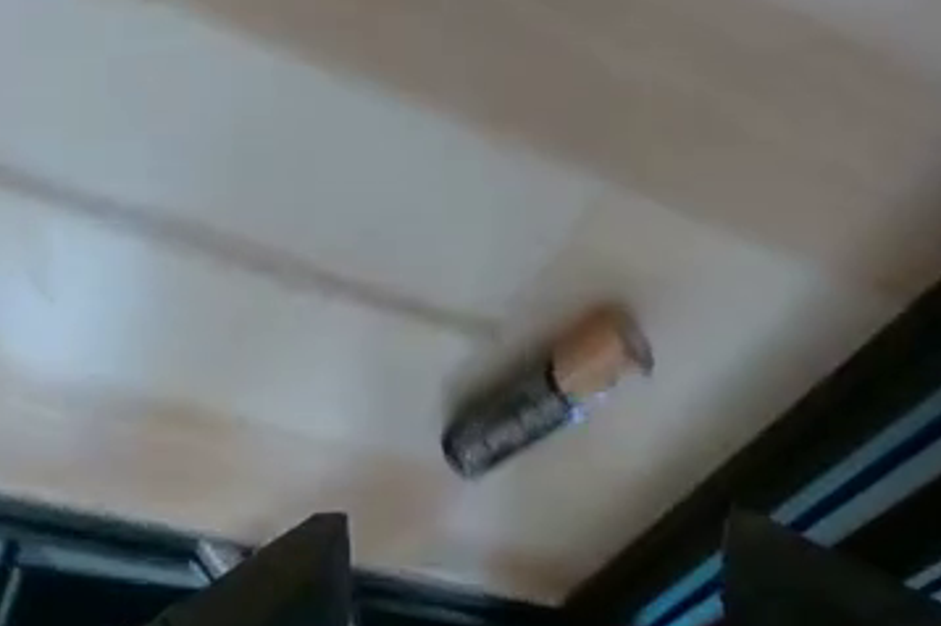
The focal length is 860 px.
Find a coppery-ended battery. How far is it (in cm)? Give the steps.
Location: (532, 403)
Endpoints: (526, 369), (565, 425)
Span in pixels = √((565 − 526)² + (425 − 369)²) = 68 px
Real span ≈ 1.5 cm
Depth = focal length × real span / span in pixels = 860 × 1.5 / 68 = 19.0 cm
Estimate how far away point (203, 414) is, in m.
0.20
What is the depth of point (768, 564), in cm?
9.5
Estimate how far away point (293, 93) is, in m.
0.13
